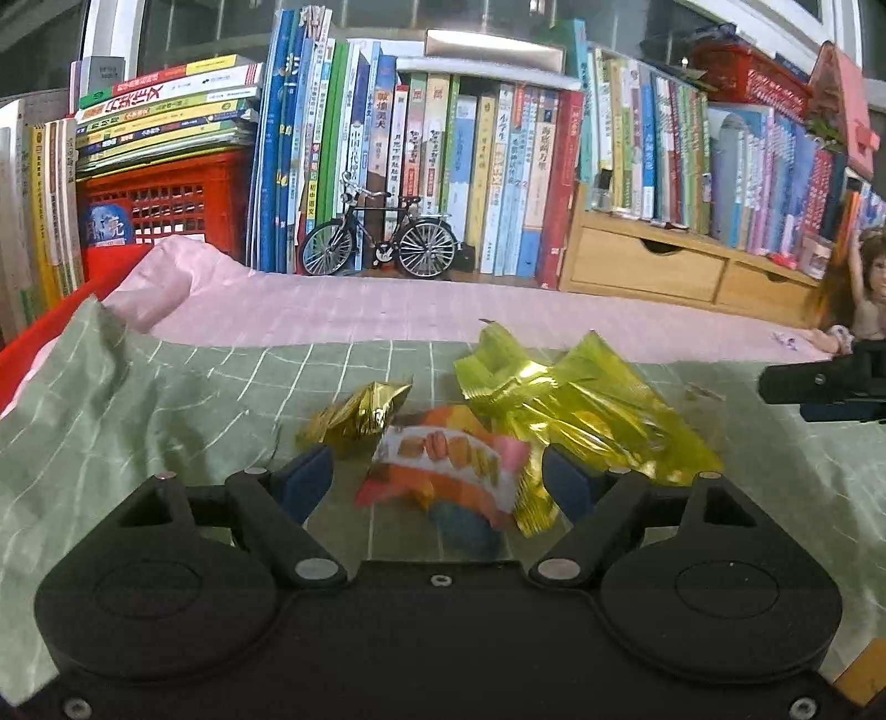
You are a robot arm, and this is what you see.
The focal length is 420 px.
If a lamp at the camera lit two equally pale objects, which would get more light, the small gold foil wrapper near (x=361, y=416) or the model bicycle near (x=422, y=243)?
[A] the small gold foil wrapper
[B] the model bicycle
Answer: [A]
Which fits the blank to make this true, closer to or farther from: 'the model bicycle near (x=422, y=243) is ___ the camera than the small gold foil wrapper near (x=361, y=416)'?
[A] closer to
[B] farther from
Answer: [B]
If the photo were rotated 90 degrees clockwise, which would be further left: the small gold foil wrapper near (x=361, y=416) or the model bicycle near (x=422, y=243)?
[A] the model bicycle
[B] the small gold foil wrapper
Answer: [B]
